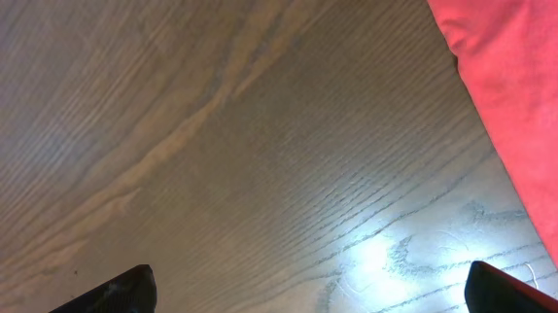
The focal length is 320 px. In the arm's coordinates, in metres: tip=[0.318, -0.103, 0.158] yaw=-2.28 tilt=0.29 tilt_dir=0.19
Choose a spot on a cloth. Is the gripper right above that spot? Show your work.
Cloth: at (537, 48)
Spot straight below the gripper: (358, 167)
Error right in the picture: about 0.111 m
Error up in the picture: about 0.087 m
Picture right, in the arm's axes = (cos(yaw), sin(yaw)) = (cos(-2.28), sin(-2.28)) = (-0.651, -0.759)
Picture up, in the arm's axes = (-sin(yaw), cos(yaw)) = (0.759, -0.651)
Move = error right * picture right + error up * picture up = 0.111 * (-0.651, -0.759) + 0.087 * (0.759, -0.651) = (-0.006, -0.141) m
Goal = tip + move = (0.318, -0.103) + (-0.006, -0.141) = (0.312, -0.244) m
Distance to move = sqrt((-0.006)^2 + (-0.141)^2) = 0.141 m
Lined up (within 0.02 m)? 0.141 >= 0.02, so no
